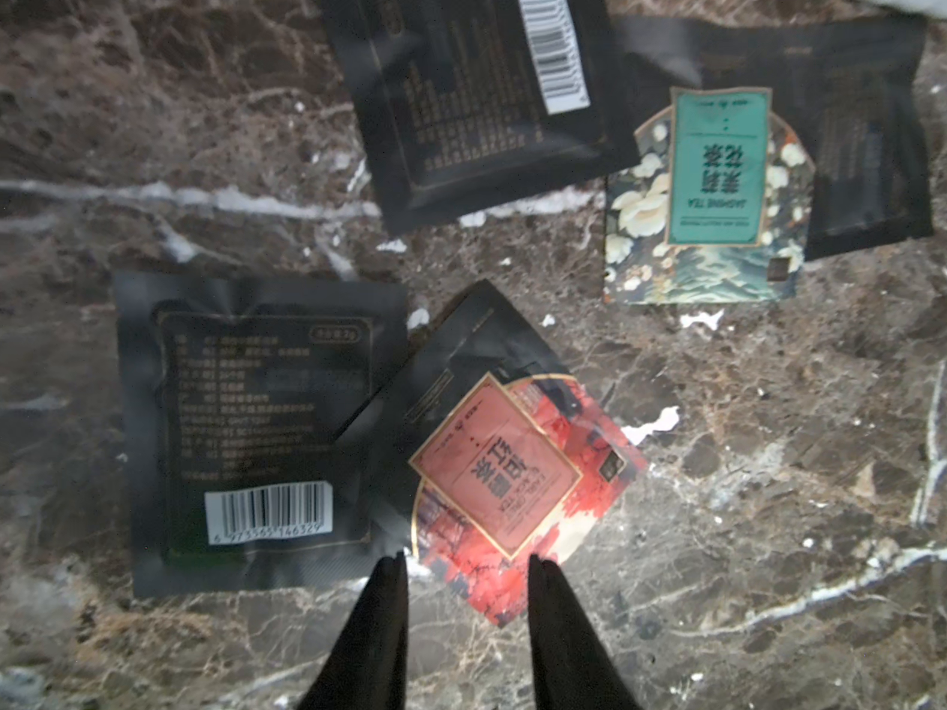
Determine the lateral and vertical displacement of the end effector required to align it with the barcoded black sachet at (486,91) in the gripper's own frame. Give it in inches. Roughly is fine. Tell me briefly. It needs 0 in right and 4 in up.
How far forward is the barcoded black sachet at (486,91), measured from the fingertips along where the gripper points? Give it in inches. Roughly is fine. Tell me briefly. That'd be 3 in.
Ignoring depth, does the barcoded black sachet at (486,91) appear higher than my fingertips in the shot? Yes.
